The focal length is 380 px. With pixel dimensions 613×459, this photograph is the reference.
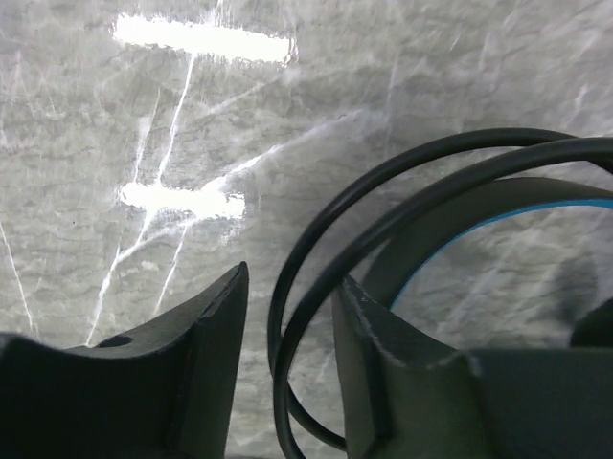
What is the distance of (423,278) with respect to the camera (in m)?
0.206

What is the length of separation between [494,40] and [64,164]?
209 mm

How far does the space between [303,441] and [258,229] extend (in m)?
0.153

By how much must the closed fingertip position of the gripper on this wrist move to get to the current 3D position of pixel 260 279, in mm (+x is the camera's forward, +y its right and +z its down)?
(56, -19, 8)

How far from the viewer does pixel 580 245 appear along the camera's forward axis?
0.200 m

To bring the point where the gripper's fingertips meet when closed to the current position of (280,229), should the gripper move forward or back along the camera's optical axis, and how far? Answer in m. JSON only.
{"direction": "forward", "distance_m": 0.046}

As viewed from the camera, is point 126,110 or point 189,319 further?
point 126,110

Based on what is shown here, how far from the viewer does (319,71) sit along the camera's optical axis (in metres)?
0.168

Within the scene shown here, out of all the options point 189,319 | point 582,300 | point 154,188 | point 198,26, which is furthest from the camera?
point 582,300

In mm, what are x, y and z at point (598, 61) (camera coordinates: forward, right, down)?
(168, 133, -77)

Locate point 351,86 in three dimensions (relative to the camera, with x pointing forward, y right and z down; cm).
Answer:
(17.1, 2.1, -6.7)

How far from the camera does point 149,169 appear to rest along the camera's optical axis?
183mm

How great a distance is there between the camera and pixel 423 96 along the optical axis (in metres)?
0.172

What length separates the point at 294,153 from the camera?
18.1 centimetres

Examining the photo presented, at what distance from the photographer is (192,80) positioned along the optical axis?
6.65 inches

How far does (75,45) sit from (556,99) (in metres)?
0.220

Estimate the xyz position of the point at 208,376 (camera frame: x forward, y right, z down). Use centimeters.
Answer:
(9.3, -2.4, 3.6)

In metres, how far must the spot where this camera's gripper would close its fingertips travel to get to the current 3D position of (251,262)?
0.057

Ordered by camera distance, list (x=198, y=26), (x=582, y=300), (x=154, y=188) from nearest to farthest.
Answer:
1. (x=198, y=26)
2. (x=154, y=188)
3. (x=582, y=300)

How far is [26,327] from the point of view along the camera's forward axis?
21.5 cm

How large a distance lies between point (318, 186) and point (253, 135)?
1.58 inches

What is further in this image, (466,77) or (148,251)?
(148,251)

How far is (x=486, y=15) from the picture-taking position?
0.161 m

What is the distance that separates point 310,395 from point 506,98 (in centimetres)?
19.8

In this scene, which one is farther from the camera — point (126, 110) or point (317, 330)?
point (317, 330)

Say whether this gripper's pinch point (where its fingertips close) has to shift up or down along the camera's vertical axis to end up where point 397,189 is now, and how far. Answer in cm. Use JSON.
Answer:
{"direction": "up", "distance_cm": 3.9}

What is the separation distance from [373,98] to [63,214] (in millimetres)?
165
